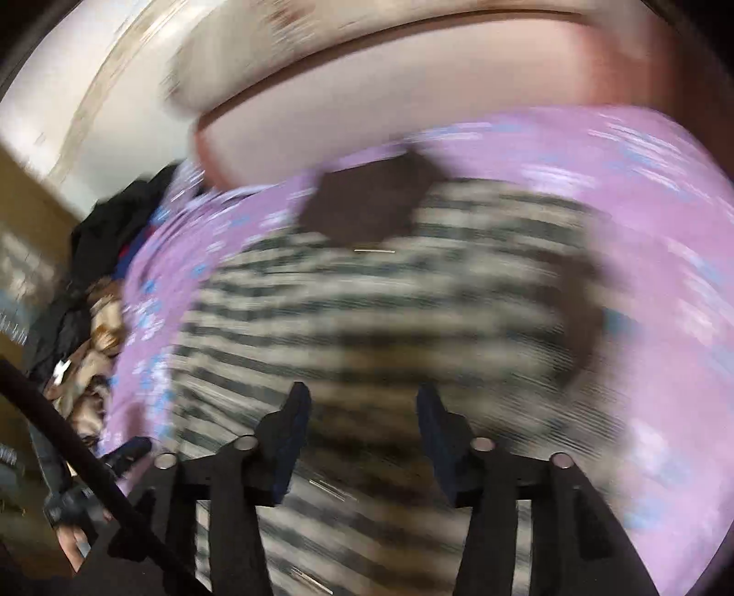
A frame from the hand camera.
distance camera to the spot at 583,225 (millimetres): 169
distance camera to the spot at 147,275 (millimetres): 448
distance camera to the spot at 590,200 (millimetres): 182
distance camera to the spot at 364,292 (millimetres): 234
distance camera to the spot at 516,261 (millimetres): 181
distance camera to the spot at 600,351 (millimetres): 127
